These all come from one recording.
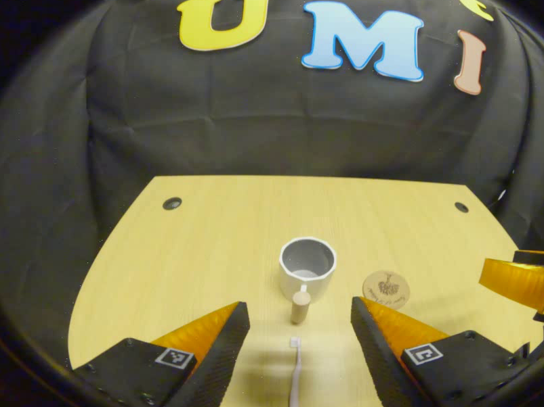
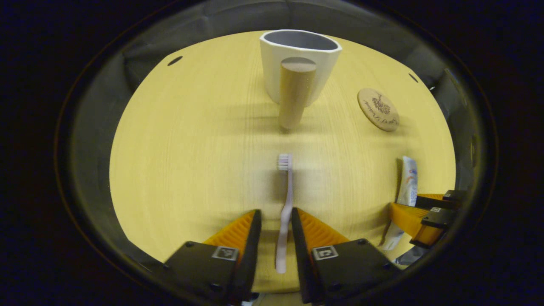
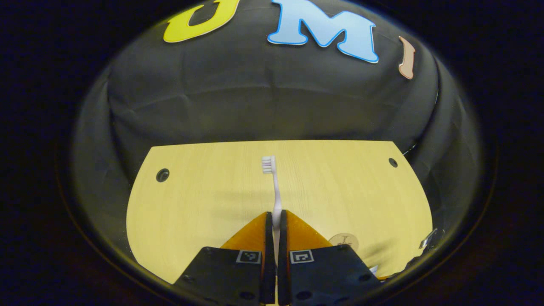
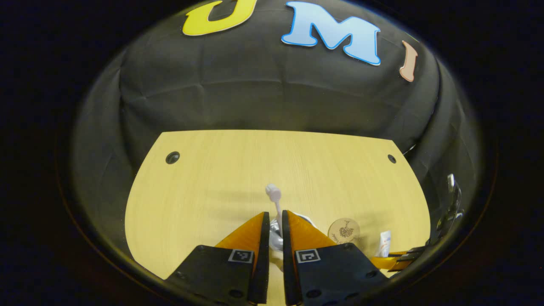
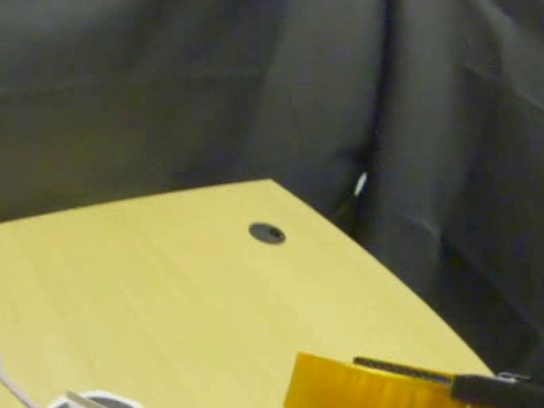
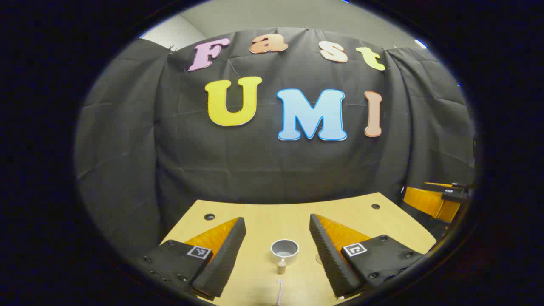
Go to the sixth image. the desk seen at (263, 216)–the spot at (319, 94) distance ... 80 centimeters
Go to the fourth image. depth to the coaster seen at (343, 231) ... 25 centimeters
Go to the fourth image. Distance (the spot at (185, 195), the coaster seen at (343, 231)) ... 41 centimeters
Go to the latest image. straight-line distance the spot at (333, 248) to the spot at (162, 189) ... 115 centimeters
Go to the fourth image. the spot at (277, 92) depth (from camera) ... 44 centimeters
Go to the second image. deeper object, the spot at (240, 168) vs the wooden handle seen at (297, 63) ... The spot at (240, 168)
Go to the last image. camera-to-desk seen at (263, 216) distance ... 60 centimeters
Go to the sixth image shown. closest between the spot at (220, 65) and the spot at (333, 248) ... The spot at (333, 248)
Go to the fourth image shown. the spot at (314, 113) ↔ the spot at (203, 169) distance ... 47 centimeters
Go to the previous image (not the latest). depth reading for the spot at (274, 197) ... 66 centimeters
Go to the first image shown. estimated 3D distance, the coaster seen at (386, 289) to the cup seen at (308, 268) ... 16 centimeters
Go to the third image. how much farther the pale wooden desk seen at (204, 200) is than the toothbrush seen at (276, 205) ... 14 centimeters
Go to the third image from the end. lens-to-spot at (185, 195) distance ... 29 centimeters
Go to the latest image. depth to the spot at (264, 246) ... 41 centimeters
